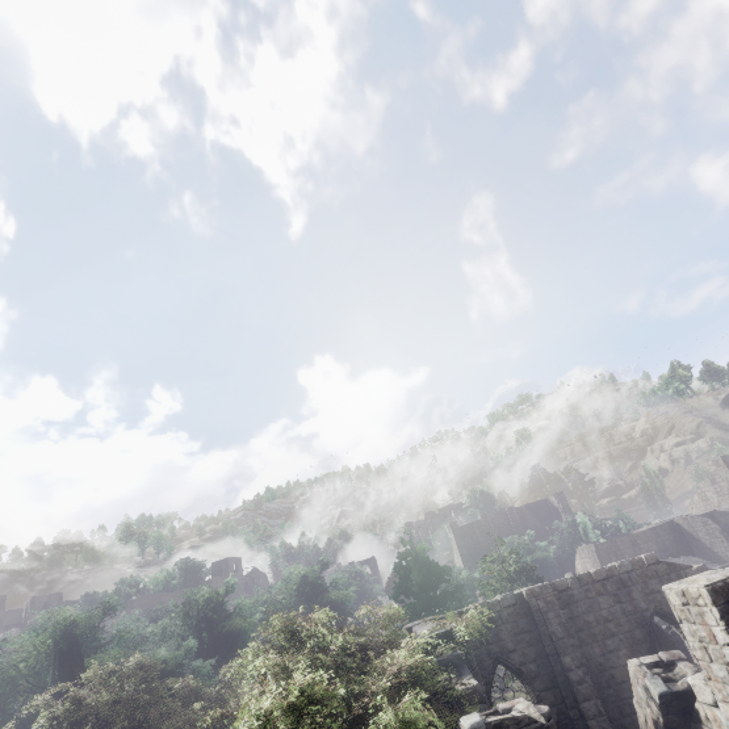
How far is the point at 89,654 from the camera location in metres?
30.0

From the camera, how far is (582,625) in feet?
51.4

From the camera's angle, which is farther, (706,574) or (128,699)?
(128,699)

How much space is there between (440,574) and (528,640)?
52.7ft

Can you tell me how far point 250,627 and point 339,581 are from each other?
1026cm

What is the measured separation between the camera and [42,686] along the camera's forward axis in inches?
1109

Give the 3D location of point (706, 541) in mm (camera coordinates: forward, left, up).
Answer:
(39260, -33766, -17731)

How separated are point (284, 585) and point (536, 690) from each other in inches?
1394

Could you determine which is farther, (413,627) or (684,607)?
(413,627)

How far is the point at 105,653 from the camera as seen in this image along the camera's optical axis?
3041 cm

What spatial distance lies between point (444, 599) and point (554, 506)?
163ft

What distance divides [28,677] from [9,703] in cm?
145

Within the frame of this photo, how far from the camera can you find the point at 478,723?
6.46 meters

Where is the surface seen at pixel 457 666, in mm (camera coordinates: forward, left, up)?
(10562, -2473, -7987)

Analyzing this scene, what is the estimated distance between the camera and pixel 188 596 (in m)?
39.4

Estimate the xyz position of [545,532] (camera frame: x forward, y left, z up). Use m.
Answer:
(62.10, -27.94, -26.16)

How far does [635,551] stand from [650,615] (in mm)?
31469

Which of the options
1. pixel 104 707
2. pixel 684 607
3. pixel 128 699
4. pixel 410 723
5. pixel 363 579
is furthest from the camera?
pixel 363 579

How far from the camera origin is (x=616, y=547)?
41014 millimetres

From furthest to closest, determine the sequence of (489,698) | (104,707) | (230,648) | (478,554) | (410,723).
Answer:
(478,554) → (230,648) → (104,707) → (489,698) → (410,723)

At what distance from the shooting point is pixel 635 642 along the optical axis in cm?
1535

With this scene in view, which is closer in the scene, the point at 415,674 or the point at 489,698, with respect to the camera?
the point at 415,674

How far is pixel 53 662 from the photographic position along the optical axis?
26895 millimetres
